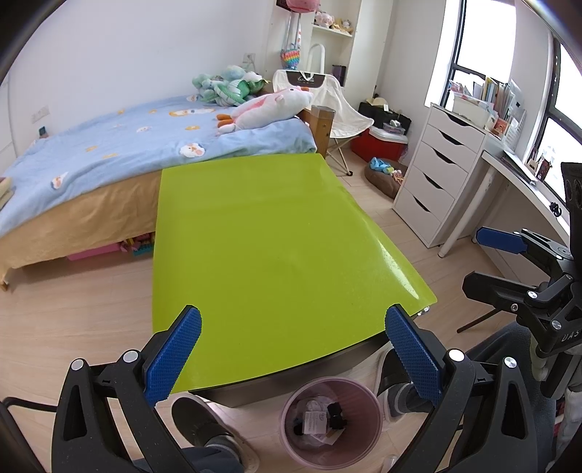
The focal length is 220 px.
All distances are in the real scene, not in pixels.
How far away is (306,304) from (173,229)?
290mm

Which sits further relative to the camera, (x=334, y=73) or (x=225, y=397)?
(x=334, y=73)

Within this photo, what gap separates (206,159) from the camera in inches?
23.32

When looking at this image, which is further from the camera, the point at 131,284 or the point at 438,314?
the point at 438,314

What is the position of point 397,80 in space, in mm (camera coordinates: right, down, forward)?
(899, -1436, 1391)

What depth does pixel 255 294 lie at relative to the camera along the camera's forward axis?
1.045 ft

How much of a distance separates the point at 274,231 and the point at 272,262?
0.249 ft

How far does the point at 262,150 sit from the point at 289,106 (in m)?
0.212

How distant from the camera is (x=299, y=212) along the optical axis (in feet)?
1.533

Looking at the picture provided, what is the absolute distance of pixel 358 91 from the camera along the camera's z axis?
149.8 cm

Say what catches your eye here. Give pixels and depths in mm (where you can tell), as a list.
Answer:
- bin (329, 422): 441 mm
- bed (108, 153)
- bench (276, 247): 389 mm

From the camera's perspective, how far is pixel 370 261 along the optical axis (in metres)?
0.395

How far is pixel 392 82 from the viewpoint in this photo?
1444mm

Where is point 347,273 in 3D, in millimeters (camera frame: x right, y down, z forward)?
(90, 44, 369)

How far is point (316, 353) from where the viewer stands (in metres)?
0.266

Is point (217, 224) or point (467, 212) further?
point (467, 212)

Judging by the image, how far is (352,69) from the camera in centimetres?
133.0

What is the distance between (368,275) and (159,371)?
1.168 ft
